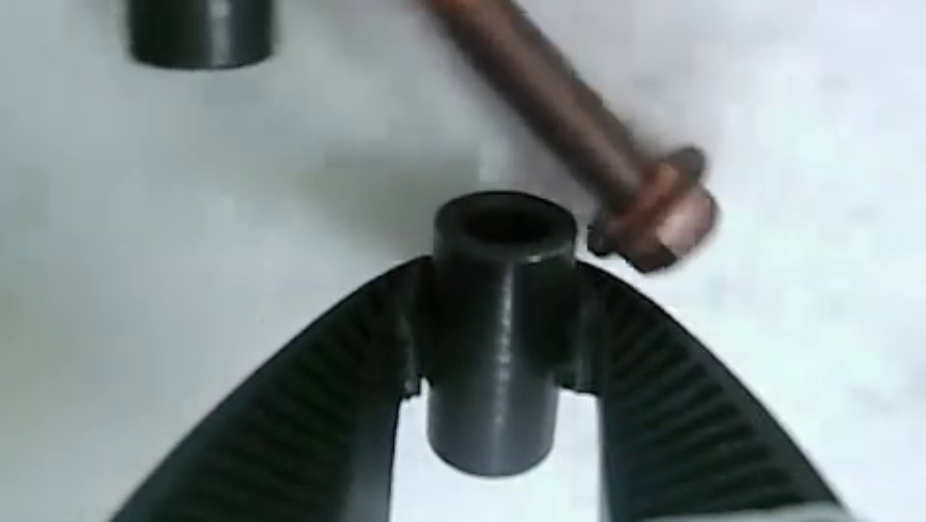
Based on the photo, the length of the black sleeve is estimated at 0.040 m.
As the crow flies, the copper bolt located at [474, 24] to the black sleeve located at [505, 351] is 0.044 m.
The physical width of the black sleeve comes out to 0.023 m.
